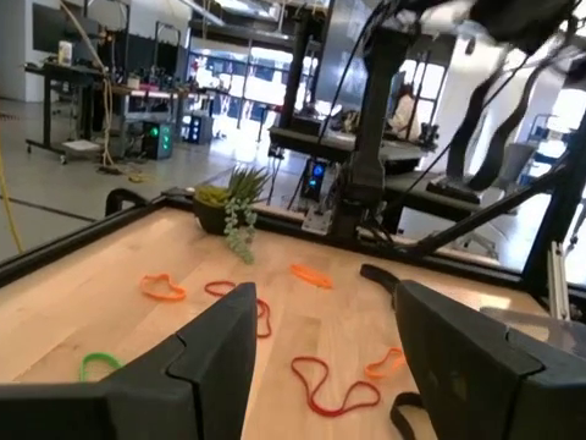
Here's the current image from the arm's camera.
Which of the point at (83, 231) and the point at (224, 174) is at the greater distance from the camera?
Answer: point at (224, 174)
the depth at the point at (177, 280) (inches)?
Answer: 20.2
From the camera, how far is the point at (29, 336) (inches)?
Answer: 14.0
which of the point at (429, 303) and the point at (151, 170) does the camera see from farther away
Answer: point at (151, 170)
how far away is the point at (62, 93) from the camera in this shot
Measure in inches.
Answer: 179.5
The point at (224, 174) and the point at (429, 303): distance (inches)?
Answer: 181.7
